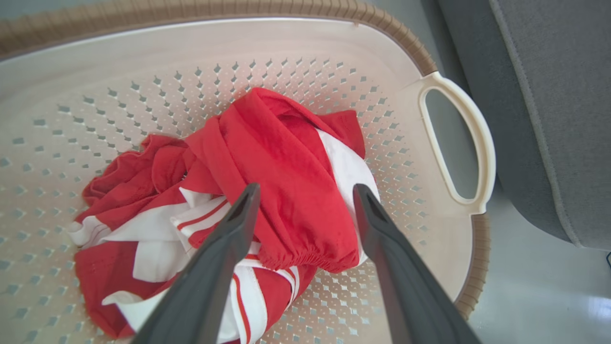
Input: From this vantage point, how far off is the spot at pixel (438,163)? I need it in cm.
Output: 19.3 cm
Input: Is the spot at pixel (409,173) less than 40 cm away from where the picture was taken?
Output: Yes
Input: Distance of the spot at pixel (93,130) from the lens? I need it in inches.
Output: 6.7 in
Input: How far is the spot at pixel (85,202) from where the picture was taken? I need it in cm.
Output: 17.9 cm
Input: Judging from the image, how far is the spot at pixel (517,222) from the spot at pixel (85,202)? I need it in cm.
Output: 71.6 cm
